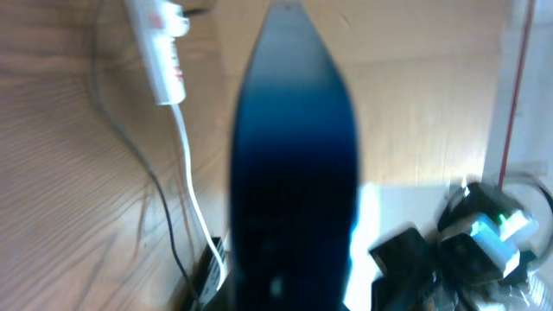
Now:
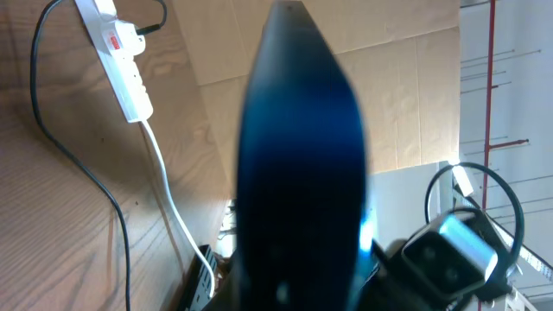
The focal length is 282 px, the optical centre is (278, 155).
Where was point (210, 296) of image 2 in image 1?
[217, 290]
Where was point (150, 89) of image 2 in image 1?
[186, 74]
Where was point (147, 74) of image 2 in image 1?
[182, 58]
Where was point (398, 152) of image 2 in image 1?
[419, 167]
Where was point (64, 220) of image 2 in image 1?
[92, 196]
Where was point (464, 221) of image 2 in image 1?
moved
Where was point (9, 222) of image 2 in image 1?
[43, 192]
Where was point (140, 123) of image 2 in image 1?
[168, 106]
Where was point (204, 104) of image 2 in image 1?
[228, 95]
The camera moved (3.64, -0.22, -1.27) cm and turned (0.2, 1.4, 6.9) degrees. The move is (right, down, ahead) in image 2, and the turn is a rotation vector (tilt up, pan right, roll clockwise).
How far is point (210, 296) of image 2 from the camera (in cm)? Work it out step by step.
Same point in image 1: (217, 290)
Lens distortion: small
Corrected for the turn = (217, 290) rotated by (-0.2, -1.4, -6.9) degrees = (227, 299)
Parallax in x = 227 − 210 = 17 px
Pixels from centre = 227 − 278 = -51 px
Depth = (focal length × move right − pixels from centre × move ahead) / parallax = (282 × 3.64 − (-51) × (-1.27)) / 17 = (1026.48 − 64.77) / 17 = 961.71 / 17 = 56.6 cm
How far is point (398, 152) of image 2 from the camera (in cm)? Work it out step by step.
Same point in image 1: (419, 167)
Lens distortion: small
Corrected for the turn = (419, 167) rotated by (-0.2, -1.4, -6.9) degrees = (411, 151)
Parallax in x = 411 − 398 = 13 px
Pixels from centre = 411 − 278 = 133 px
Depth = (focal length × move right − pixels from centre × move ahead) / parallax = (282 × 3.64 − 133 × (-1.27)) / 13 = (1026.48 − (-168.91)) / 13 = 1195.39 / 13 = 92.0 cm
